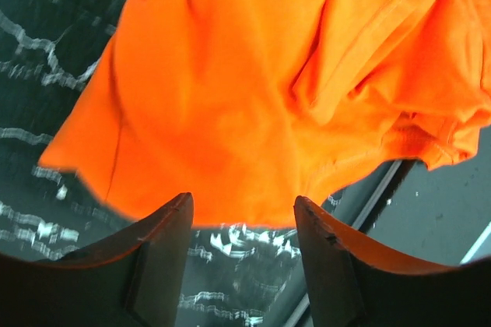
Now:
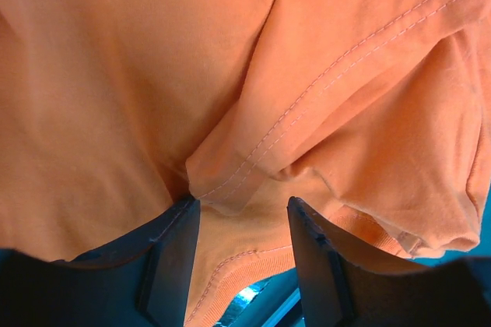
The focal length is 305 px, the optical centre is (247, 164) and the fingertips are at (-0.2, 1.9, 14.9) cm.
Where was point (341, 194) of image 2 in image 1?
[392, 100]
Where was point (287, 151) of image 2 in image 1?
[350, 79]
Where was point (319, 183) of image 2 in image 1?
[376, 95]
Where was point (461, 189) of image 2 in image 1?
[476, 85]
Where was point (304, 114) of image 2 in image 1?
[359, 51]
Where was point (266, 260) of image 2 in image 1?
[342, 170]
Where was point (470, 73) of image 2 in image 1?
[467, 7]
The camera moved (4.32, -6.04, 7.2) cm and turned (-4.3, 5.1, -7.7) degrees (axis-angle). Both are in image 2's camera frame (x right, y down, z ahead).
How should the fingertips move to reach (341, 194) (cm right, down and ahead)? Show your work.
Same point in image 1: (392, 100)
Lens distortion: small
Corrected for the turn = (392, 100) rotated by (4.3, -5.1, 7.7) degrees = (371, 97)
Parallax in y = 97 − 194 = -97 px
Pixels from centre = 97 − 164 = -67 px
Depth = (focal length × move down − pixels from centre × move ahead) / parallax = (305 × (-6.04) − (-67) × 7.2) / (-97) = (-1842.2 − (-482.4)) / (-97) = -1359.8 / (-97) = 14.0 cm
Right of the camera = (x − centre x) × depth / focal length = (341 − 247) × 14.0 / 305 = 4.3 cm
Down from the camera = (y − centre y) × depth / focal length = (194 − 164) × 14.0 / 305 = 1.4 cm
From the fingertips = (right, down, depth) − fingertips = (4.3, 1.4, 14.0) − (-0.2, 1.9, 14.9) = (4.5, -0.5, -0.9) cm
Would closing now pinch that exact spot? maybe
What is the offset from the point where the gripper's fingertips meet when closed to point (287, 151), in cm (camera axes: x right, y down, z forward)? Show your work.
Same point in image 1: (350, 79)
Lens distortion: small
Corrected for the turn = (350, 79) rotated by (4.3, -5.1, 7.7) degrees = (334, 69)
Parallax in y = 69 − 151 = -82 px
Pixels from centre = 69 − 164 = -95 px
Depth = (focal length × move down − pixels from centre × move ahead) / parallax = (305 × (-6.04) − (-95) × 7.2) / (-82) = (-1842.2 − (-684)) / (-82) = -1158.2 / (-82) = 14.1 cm
Right of the camera = (x − centre x) × depth / focal length = (287 − 247) × 14.1 / 305 = 1.8 cm
Down from the camera = (y − centre y) × depth / focal length = (151 − 164) × 14.1 / 305 = -0.6 cm
From the fingertips = (right, down, depth) − fingertips = (1.8, -0.6, 14.1) − (-0.2, 1.9, 14.9) = (2.0, -2.5, -0.8) cm
Would closing now pinch that exact spot? no
